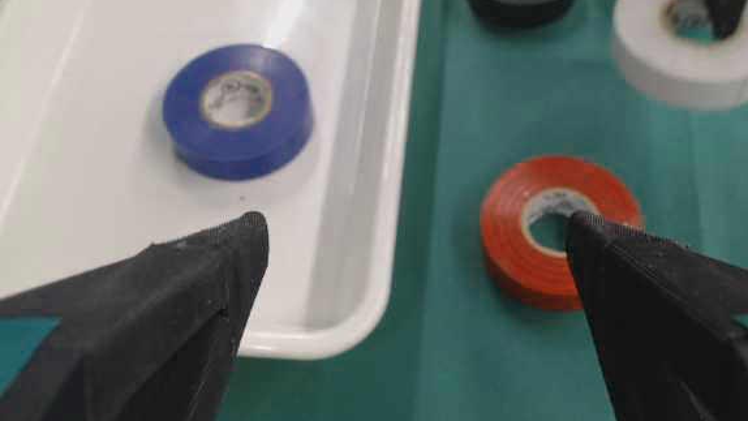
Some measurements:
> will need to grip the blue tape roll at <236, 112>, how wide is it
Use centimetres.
7.1 centimetres or so.
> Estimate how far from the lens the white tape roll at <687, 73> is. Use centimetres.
Somewhere near 29.8 centimetres.
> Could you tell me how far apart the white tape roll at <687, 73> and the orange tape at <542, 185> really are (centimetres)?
Close to 10.9 centimetres.
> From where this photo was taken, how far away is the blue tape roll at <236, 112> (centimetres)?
Estimated at 43.3 centimetres.
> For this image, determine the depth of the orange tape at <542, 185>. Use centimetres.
Roughly 39.2 centimetres from the viewpoint.
